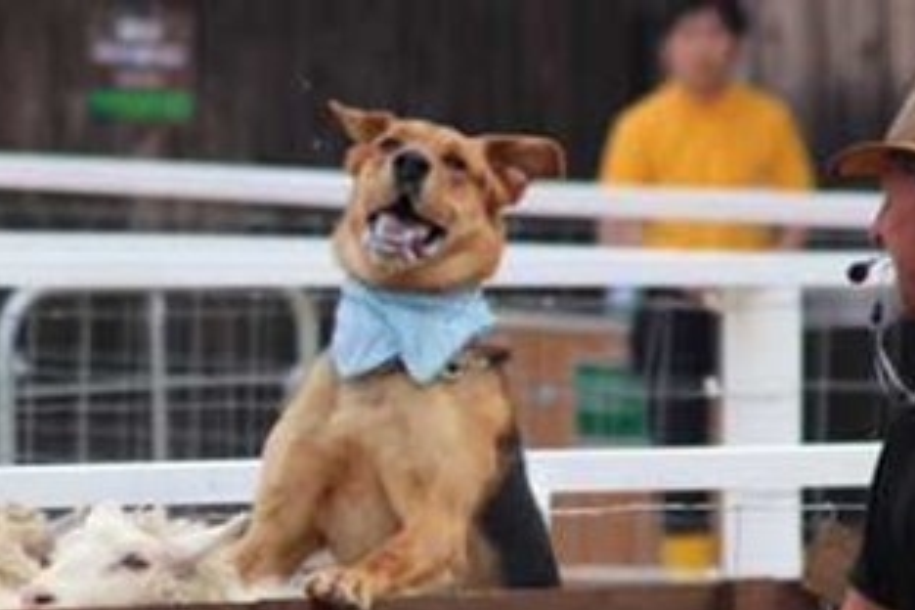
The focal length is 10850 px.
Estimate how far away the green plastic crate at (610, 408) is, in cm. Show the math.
Edge pixels: (610, 364), (610, 445)
Real span ~ 27.5 cm
Span in the image = 445 - 364 = 81 px
Distance from the camera = focal length * real span / span in the image = 10850 * 27.5 / 81 = 3683.6 cm
